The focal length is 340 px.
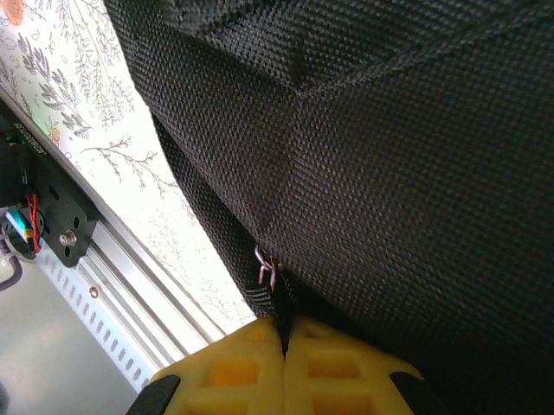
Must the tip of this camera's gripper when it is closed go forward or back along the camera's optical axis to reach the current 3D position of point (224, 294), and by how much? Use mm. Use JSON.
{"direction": "forward", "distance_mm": 124}

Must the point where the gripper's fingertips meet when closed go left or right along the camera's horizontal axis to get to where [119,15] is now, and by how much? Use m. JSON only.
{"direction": "left", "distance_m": 0.034}

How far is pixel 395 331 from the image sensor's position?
62mm

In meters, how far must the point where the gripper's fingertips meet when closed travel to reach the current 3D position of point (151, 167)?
0.17

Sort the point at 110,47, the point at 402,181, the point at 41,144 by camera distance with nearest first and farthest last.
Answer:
the point at 402,181
the point at 110,47
the point at 41,144

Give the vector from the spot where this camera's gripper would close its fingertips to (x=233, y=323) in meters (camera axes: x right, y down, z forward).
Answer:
(-0.031, 0.040, 0.126)

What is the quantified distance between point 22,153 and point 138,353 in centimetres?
19.5

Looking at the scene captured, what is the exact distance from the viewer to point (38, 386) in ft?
1.31

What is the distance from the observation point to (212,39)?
0.06m

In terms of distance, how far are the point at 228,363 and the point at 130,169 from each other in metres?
0.20

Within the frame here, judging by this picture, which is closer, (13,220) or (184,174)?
(184,174)

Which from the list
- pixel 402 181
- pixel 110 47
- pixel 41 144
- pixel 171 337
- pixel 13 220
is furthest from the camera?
pixel 13 220

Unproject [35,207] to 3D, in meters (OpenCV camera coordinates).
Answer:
(-0.212, 0.001, 0.290)

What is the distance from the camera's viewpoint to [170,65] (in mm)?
67

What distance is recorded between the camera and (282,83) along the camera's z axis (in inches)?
2.44

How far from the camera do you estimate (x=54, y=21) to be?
24.6cm

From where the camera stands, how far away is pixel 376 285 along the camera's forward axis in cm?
6.1

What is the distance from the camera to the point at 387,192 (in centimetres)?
5.8

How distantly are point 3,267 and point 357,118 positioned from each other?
0.46m

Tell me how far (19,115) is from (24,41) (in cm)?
6.4

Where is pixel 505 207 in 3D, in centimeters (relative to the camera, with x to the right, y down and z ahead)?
(3.5, 0.0, 5.1)

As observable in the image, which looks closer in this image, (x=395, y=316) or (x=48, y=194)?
(x=395, y=316)

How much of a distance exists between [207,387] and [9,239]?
40.3cm

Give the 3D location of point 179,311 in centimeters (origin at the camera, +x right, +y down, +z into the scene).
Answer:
(-7.2, 7.6, 24.4)

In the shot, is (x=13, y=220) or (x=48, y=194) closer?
(x=48, y=194)

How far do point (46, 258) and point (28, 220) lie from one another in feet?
0.15

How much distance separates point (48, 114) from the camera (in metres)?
0.28
